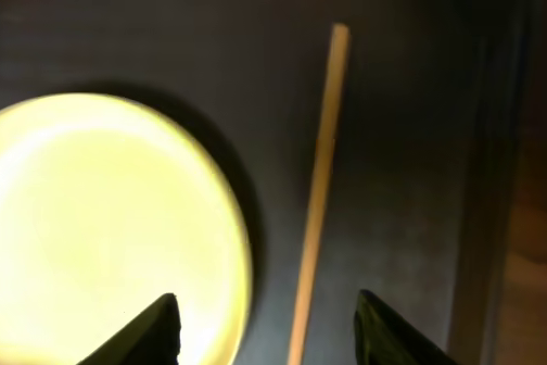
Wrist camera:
**Question:** The thin wooden chopstick at (317, 196) - right of the hand or not? Return a boolean.
**Answer:** true

**Question:** How far ahead of your fingertips is the thin wooden chopstick at (317, 196), counting only the way the gripper faces? [cm]
**Answer:** 8.3 centimeters

